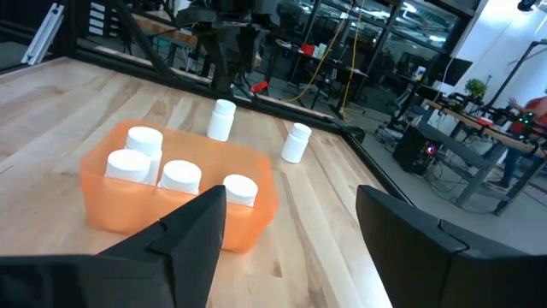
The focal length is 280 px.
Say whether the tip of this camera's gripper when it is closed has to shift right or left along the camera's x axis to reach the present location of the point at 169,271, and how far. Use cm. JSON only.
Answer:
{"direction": "left", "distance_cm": 3.2}

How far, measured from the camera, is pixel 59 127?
15.25 inches

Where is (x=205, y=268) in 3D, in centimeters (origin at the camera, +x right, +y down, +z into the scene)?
(-1.9, 3.4, 8.2)

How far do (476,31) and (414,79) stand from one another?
4.690 feet

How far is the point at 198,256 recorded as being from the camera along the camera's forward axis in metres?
0.075

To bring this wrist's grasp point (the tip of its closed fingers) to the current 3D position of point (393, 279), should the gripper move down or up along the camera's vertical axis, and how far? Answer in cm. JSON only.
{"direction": "down", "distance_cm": 1.9}

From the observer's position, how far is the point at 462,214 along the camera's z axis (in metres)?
2.726

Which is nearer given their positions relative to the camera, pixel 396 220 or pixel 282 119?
pixel 396 220

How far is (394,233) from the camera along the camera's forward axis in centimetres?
8.0

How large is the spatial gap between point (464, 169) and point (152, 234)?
391.6 cm

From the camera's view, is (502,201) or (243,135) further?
(502,201)

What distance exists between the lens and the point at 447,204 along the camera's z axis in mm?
2796

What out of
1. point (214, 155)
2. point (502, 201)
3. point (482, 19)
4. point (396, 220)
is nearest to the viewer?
point (396, 220)

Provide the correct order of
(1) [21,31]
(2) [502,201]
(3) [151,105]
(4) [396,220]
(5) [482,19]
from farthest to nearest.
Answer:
(5) [482,19], (2) [502,201], (1) [21,31], (3) [151,105], (4) [396,220]

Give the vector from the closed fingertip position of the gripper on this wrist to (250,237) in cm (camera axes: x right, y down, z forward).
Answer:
(-3.1, 6.5, 17.0)

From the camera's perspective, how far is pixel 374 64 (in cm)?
429.2

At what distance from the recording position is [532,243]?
2.634m

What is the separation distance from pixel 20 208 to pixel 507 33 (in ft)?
17.236

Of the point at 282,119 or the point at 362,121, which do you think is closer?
the point at 282,119

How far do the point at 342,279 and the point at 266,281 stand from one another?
0.307ft

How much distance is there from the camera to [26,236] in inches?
9.26

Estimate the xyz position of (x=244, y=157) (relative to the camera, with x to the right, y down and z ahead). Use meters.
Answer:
(-0.035, 0.006, 0.361)

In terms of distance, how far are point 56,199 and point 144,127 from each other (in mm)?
110

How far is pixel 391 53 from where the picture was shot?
4310 mm

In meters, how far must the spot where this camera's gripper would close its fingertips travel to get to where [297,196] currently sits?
0.334

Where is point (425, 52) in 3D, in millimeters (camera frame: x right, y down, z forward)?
(2408, -1569, 4311)

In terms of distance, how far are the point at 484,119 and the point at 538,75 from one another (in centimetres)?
145.3
